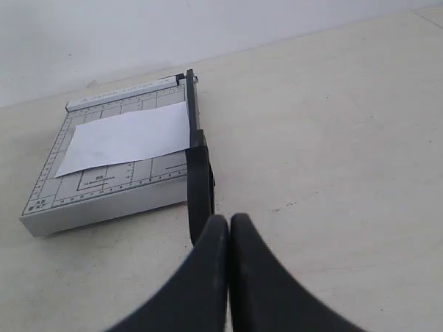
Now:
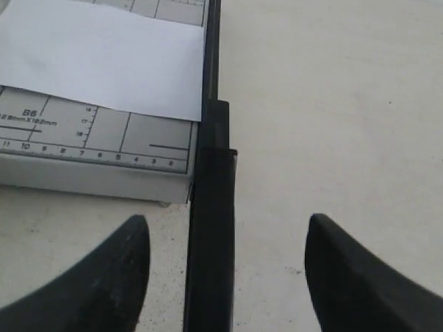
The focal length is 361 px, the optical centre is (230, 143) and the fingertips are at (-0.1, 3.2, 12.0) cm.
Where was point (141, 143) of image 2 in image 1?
[161, 169]
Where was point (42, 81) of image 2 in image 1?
[101, 160]
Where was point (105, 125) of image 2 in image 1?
[140, 168]
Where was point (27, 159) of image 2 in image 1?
[103, 197]
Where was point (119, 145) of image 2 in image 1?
[149, 174]
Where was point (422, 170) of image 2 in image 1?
[356, 128]
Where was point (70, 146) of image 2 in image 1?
[124, 184]
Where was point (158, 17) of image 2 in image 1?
[158, 106]
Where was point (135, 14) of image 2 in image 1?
[144, 110]
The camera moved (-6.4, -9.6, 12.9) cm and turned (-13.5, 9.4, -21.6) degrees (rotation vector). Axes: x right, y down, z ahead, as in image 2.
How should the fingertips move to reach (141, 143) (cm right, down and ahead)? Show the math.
Match in image 1: (161, 169)
Lens distortion: small
With the camera's turn undone = (161, 169) rotated by (13.5, -9.4, 21.6) degrees = (108, 43)
Disparity in y = 43 - 143 = -100 px
Pixels from centre = 43 - 143 = -100 px
Depth = (focal length * move down - pixels from centre * move ahead) / disparity = (361 * (-9.6) - (-100) * 12.9) / (-100) = (-3465.6 - (-1290)) / (-100) = -2175.6 / (-100) = 21.8 cm
Right of the camera = (x - centre x) * depth / focal length = (141 - 230) * 21.8 / 361 = -5.4 cm
Down from the camera = (y - centre y) * depth / focal length = (143 - 143) * 21.8 / 361 = 0.0 cm
Offset = (right, down, depth) - fingertips = (-5.4, 0.0, 21.8) - (-0.1, 3.2, 12.0) = (-5.3, -3.2, 9.8) cm
Between the fingers? no
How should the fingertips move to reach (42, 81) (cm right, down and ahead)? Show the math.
Match in image 1: (101, 160)
Lens distortion: small
With the camera's turn undone = (101, 160) rotated by (13.5, -9.4, 21.6) degrees = (45, 7)
Disparity in y = 7 - 81 = -74 px
Pixels from centre = 7 - 143 = -136 px
Depth = (focal length * move down - pixels from centre * move ahead) / disparity = (361 * (-9.6) - (-136) * 12.9) / (-74) = (-3465.6 - (-1754.4)) / (-74) = -1711.2 / (-74) = 23.1 cm
Right of the camera ~ -11.8 cm
Down from the camera ~ -3.9 cm
Offset = (right, down, depth) - fingertips = (-11.8, -3.9, 23.1) - (-0.1, 3.2, 12.0) = (-11.7, -7.1, 11.1) cm
Between the fingers? no
